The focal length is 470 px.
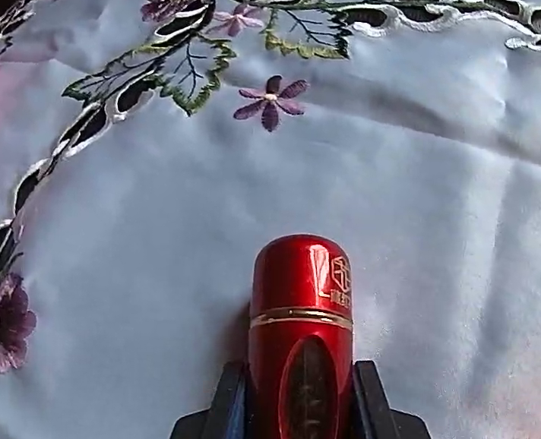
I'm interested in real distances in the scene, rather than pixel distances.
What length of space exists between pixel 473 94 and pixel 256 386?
13.0cm

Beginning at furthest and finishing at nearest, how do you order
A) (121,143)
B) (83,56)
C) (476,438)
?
1. (83,56)
2. (121,143)
3. (476,438)

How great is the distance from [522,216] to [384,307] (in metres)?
0.05

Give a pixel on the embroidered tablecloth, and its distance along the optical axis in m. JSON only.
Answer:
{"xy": [453, 181], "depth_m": 0.143}

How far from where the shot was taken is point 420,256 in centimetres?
13.2

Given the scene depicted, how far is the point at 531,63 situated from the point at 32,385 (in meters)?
0.22

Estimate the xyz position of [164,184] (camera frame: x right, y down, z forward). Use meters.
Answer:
(-0.038, -0.013, 0.163)

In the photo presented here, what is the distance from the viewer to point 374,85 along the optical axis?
0.556 feet

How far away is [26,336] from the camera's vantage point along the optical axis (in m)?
0.14

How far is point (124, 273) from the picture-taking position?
147 mm

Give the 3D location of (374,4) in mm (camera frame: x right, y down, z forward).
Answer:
(47, -101, 198)

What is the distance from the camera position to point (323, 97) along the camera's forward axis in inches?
6.71

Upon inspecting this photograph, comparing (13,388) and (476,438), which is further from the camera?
(13,388)

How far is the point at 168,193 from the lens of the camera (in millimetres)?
161

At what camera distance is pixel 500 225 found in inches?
5.18

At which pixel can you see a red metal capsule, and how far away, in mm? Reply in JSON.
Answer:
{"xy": [297, 378], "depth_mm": 100}

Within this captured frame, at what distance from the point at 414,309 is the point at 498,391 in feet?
0.11

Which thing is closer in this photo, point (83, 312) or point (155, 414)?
point (155, 414)

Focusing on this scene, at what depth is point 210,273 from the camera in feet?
0.47
